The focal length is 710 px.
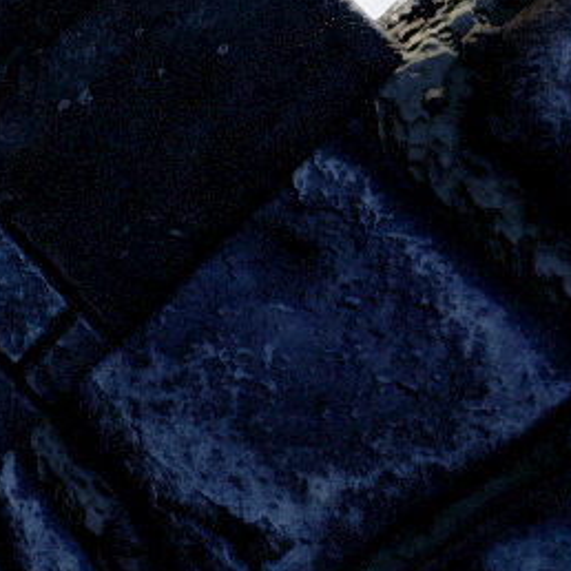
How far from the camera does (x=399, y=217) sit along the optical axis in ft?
3.05

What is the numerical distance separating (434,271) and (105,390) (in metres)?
0.47

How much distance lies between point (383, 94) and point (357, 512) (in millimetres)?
534

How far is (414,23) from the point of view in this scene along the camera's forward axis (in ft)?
3.07

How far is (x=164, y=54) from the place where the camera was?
3.05ft

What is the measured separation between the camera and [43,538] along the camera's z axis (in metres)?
1.04

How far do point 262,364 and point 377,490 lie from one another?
8.2 inches

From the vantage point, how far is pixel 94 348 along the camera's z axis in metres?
1.02

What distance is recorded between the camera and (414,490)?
997mm

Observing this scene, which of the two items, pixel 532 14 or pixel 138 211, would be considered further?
pixel 138 211

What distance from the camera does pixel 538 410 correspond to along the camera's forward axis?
970 millimetres

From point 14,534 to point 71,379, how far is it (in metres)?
0.23

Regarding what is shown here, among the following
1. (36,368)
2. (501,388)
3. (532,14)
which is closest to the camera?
(532,14)

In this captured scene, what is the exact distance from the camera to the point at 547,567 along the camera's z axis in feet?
3.31

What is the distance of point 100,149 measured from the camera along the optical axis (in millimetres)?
959

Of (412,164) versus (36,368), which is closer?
(412,164)

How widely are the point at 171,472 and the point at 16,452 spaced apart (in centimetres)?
24

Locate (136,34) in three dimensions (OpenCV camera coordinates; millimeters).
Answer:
(-207, -350, 924)

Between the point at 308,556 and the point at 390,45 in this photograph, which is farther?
the point at 308,556

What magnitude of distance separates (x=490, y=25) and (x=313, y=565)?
723 mm

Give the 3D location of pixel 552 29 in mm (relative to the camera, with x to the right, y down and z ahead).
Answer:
(320, -317, 883)

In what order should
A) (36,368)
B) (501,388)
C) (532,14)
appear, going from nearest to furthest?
(532,14)
(501,388)
(36,368)

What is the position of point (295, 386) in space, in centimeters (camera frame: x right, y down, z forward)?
(0, 12, 98)
